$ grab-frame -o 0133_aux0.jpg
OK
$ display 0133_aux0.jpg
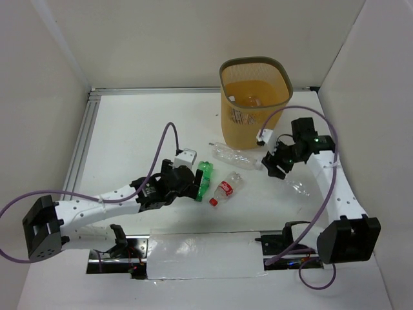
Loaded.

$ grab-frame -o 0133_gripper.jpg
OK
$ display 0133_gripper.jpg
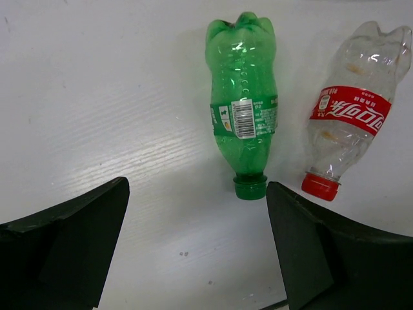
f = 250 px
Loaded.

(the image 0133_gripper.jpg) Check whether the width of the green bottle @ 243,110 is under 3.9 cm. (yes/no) no
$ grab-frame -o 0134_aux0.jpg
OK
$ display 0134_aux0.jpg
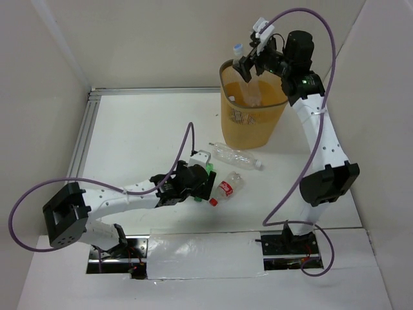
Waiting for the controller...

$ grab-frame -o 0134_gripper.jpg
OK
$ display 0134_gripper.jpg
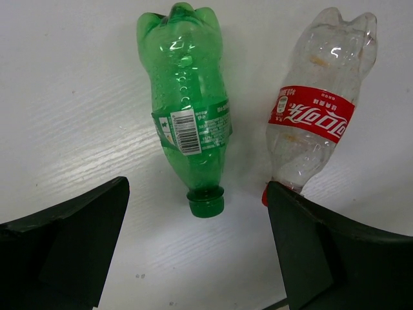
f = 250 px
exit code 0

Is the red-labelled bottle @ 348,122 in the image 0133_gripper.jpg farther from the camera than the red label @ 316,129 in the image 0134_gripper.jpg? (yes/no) yes
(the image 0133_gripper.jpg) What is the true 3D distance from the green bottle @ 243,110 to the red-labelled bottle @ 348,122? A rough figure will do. 9 cm
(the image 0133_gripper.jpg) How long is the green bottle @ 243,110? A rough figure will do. 16 cm
